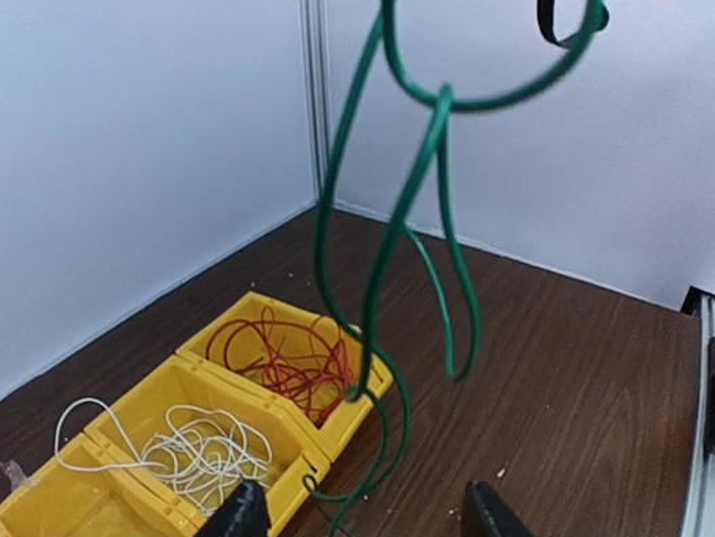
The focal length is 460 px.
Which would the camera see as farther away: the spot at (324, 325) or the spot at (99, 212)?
spot at (99, 212)
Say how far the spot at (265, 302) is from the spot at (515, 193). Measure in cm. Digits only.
44.5
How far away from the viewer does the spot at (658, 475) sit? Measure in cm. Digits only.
34.6
